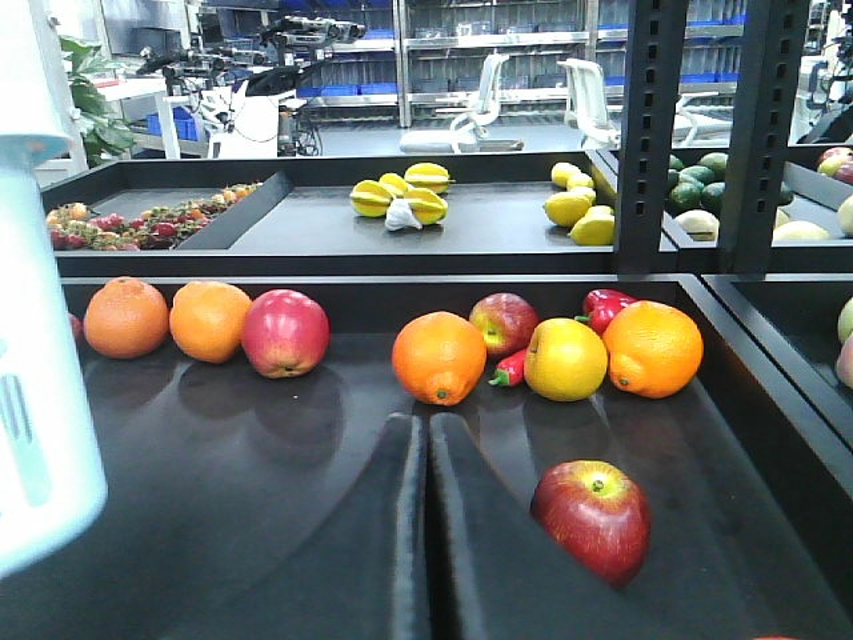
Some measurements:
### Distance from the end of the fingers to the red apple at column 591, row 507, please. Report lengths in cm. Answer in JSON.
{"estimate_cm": 33.1}

